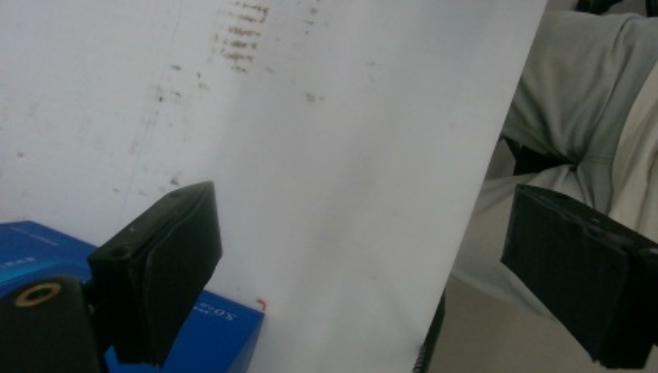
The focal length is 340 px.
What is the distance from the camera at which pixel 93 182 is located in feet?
1.025

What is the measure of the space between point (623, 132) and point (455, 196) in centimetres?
25.6

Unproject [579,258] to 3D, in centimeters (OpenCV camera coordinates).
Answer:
(5.3, 1.5, 7.1)

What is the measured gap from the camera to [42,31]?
1.024 feet

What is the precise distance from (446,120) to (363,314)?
0.183m

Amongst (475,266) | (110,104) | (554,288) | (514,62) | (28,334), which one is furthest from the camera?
(475,266)

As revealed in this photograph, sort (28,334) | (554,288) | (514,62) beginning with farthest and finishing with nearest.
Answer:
(514,62)
(554,288)
(28,334)

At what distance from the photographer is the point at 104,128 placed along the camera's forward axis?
0.310 metres

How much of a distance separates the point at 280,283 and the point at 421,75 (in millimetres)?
220

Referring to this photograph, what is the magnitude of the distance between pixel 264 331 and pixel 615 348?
0.927 ft

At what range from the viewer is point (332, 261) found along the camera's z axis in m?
0.297

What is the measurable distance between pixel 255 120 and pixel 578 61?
37.6 centimetres

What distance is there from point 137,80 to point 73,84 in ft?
0.206

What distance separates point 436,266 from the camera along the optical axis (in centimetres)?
29.1

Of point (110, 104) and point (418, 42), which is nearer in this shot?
point (418, 42)

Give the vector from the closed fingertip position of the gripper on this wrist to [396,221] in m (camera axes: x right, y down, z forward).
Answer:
(0.048, 0.022, 0.179)

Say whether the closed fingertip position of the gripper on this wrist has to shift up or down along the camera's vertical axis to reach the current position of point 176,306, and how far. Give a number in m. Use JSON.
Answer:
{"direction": "down", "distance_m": 0.020}

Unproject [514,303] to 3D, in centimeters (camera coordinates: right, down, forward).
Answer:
(24.8, 15.7, 45.0)

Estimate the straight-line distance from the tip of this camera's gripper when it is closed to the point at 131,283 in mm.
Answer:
70

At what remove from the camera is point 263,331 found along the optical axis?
0.304 m

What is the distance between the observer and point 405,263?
0.960 feet

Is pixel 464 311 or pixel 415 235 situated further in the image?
pixel 464 311

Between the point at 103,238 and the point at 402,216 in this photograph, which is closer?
the point at 402,216

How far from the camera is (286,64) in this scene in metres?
0.295

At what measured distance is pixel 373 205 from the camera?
0.963ft

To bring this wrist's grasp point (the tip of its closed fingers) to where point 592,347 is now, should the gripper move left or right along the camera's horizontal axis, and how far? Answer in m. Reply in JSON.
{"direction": "right", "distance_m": 0.045}

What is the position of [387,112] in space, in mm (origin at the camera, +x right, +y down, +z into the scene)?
(49, -64, 290)
